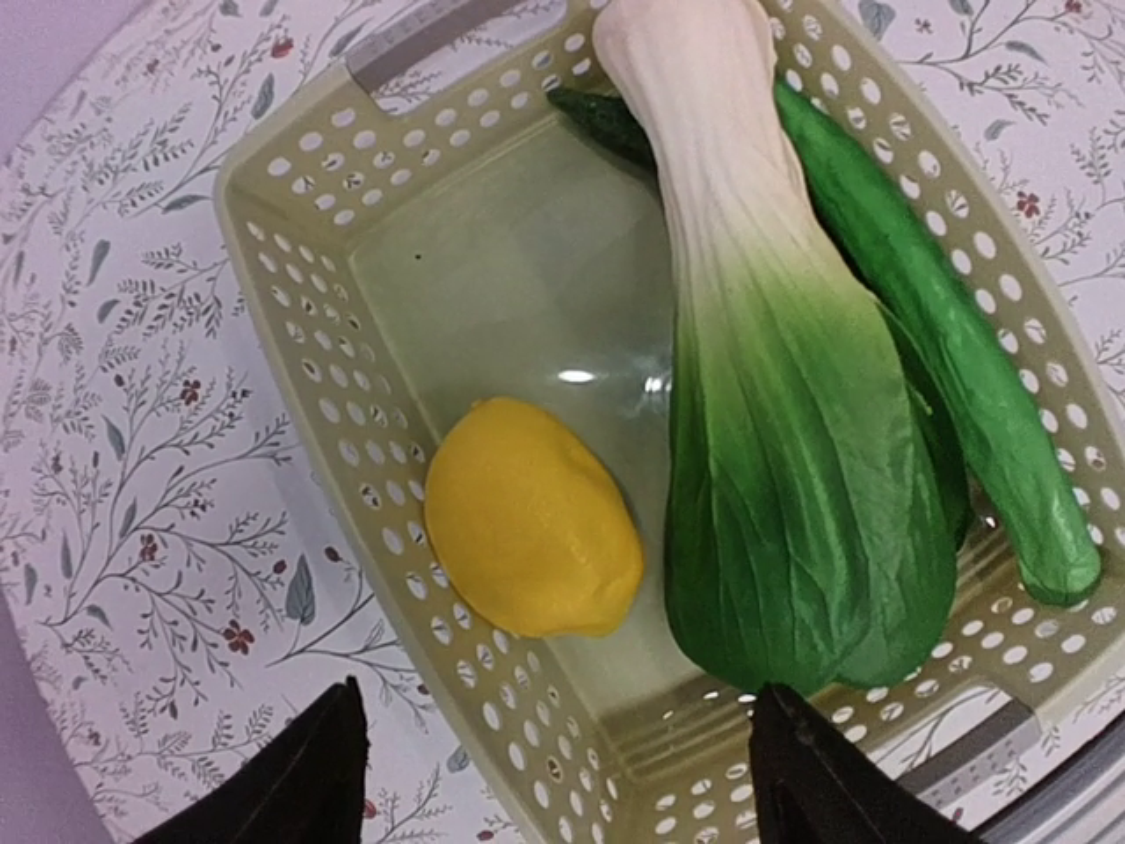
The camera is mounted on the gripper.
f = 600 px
will need to grip the yellow lemon-shaped toy fruit near <528, 519>, how wide is it
(in cm) Just the number.
8.0

Can you measure the white stem near <707, 115> to the long dark green toy cucumber near <932, 299>, in cm? Just the number.
8.9

From where this photo was taken, how far away is the long dark green toy cucumber near <932, 299>, in cm? Just the number.
15.9

